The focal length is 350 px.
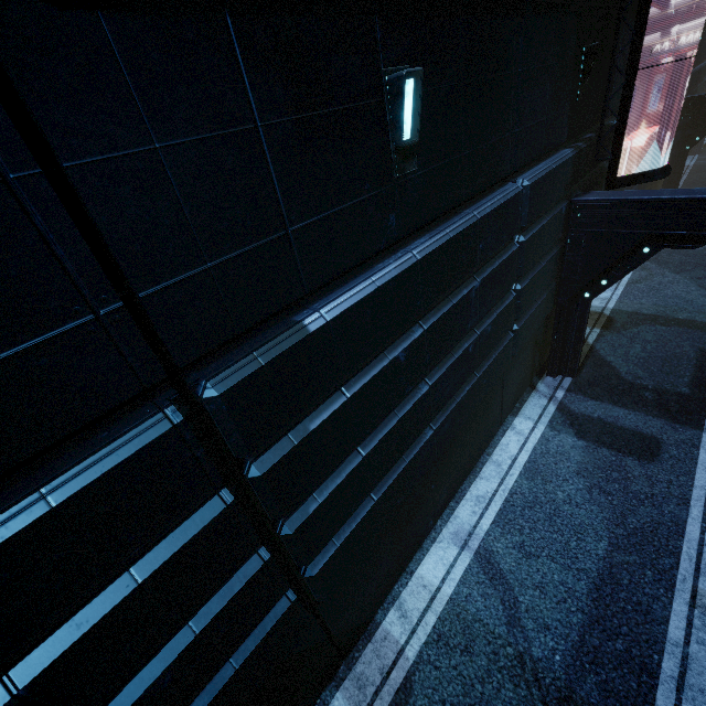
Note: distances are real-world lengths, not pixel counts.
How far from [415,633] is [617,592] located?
11.3 feet

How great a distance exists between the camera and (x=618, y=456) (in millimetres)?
7895

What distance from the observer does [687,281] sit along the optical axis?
13000 millimetres

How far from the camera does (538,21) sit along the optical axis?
514cm

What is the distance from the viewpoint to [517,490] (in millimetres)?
7691

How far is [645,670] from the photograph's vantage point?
5098 millimetres

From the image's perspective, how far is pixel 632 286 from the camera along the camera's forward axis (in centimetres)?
1347

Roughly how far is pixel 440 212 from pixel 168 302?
351 centimetres

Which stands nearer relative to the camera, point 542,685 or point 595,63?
point 542,685

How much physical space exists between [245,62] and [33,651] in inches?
158

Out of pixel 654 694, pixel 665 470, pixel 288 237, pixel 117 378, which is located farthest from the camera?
pixel 665 470

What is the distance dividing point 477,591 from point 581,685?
5.60 feet

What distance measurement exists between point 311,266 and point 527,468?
7.39 m

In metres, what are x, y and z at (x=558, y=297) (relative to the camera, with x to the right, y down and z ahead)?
(5.23, -1.42, 8.98)

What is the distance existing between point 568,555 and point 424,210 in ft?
21.8

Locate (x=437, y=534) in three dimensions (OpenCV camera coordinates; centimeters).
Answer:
(173, 372, 725)

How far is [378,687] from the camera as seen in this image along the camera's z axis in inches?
216

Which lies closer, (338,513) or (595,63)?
(338,513)

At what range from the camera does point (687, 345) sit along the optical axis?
10305 millimetres

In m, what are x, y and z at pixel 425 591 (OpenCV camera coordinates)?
(1.32, 4.36, 6.45)

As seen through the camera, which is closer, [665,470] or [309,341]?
[309,341]

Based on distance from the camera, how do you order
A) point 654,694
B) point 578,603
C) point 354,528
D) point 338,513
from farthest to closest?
1. point 578,603
2. point 654,694
3. point 354,528
4. point 338,513

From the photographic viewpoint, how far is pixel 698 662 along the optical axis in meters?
5.06
